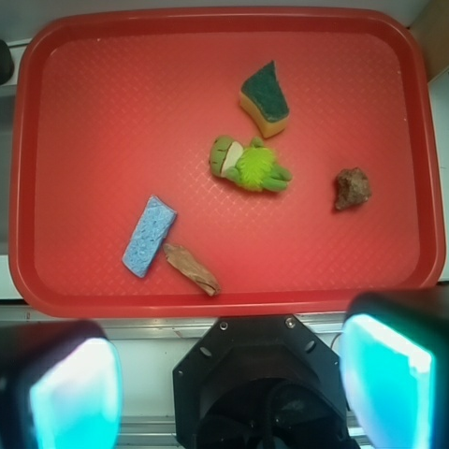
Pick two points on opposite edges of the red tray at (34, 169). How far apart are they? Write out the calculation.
True size ≈ 41.4 cm
Edge pixels: (12, 165), (436, 158)
Size in pixels = sqrt((436 - 12)^2 + (165 - 158)^2) = 424 px
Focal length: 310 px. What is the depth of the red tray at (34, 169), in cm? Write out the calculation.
Distance from the camera = focal length * true size / size in pixels = 310 * 41.4 / 424 = 30.3 cm
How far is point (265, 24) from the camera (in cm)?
30.7
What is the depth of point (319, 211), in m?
0.30
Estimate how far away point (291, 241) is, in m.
0.30
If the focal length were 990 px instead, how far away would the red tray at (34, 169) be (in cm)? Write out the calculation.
Distance from the camera = focal length * true size / size in pixels = 990 * 41.4 / 424 = 96.7 cm
